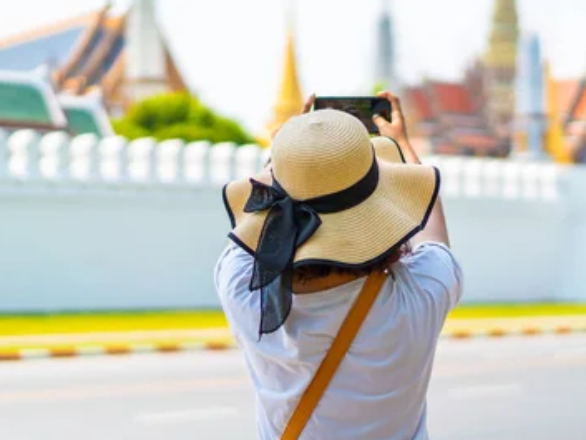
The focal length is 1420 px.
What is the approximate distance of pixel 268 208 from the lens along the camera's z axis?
9.85 ft

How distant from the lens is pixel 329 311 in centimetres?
299

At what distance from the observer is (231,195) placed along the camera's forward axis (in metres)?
3.21

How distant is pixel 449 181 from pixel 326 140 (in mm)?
23266

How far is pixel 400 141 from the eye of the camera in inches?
143

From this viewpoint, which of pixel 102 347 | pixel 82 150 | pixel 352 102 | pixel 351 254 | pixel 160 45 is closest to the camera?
pixel 351 254

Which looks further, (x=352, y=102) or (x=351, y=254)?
(x=352, y=102)

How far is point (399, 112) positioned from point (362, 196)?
2.45 ft

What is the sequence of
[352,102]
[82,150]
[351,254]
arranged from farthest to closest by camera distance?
1. [82,150]
2. [352,102]
3. [351,254]

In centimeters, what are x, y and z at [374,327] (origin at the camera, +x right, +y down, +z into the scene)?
(17, 23, 300)

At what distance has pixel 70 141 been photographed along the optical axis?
2172cm

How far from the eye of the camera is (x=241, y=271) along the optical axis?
312cm

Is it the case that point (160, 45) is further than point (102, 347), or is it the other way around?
point (160, 45)

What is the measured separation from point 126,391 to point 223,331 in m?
6.59

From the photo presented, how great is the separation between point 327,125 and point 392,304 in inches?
15.9

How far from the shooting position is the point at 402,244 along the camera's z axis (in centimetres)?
300

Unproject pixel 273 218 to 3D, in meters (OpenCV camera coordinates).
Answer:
(-0.04, 0.00, 2.97)

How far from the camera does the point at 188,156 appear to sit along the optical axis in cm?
2279

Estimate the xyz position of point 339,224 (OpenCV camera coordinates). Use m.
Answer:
(0.10, 0.01, 2.93)

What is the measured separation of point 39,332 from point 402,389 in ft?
48.7

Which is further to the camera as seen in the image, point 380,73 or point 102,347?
point 380,73

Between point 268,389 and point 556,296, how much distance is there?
25437 millimetres

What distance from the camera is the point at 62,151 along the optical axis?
21.7m
